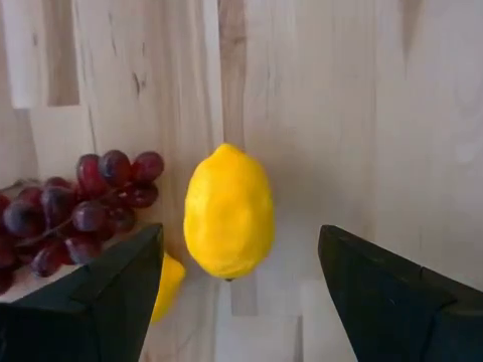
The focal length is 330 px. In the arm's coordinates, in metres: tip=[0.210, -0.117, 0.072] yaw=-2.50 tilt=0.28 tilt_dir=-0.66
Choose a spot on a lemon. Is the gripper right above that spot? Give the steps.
Lemon: pixel (228, 223)
Going straight down, the gripper lands at: (248, 218)
Gap right in the image ≈ -0.008 m
Gap up in the image ≈ -0.003 m
Image right, in the arm's axes = (cos(yaw), sin(yaw)) = (cos(-2.50), sin(-2.50)) = (-0.801, -0.598)
Image up, in the arm's axes = (-sin(yaw), cos(yaw)) = (0.598, -0.801)
Move = gap right × image right + gap up × image up = -0.008 × (-0.801, -0.598) + (-0.003) × (0.598, -0.801) = (0.005, 0.007) m
Target = tip + move = (0.210, -0.117) + (0.005, 0.007) = (0.215, -0.110) m
Distance to move = √(0.005² + 0.007²) = 0.009 m
Lined up (within 0.02 m)? 0.009 < 0.02, so yes
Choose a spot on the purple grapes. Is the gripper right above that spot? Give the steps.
Purple grapes: pixel (14, 226)
Going straight down, the gripper lands at: (248, 218)
Gap right in the image ≈ -0.119 m
Gap up in the image ≈ -0.006 m
Image right, in the arm's axes = (cos(yaw), sin(yaw)) = (cos(-2.50), sin(-2.50)) = (-0.801, -0.598)
Image up, in the arm's axes = (-sin(yaw), cos(yaw)) = (0.598, -0.801)
Move = gap right × image right + gap up × image up = -0.119 × (-0.801, -0.598) + (-0.006) × (0.598, -0.801) = (0.092, 0.076) m
Target = tip + move = (0.210, -0.117) + (0.092, 0.076) = (0.302, -0.041) m
Distance to move = √(0.092² + 0.076²) = 0.119 m
Lined up (within 0.02 m)? 0.119 ≥ 0.02, so no
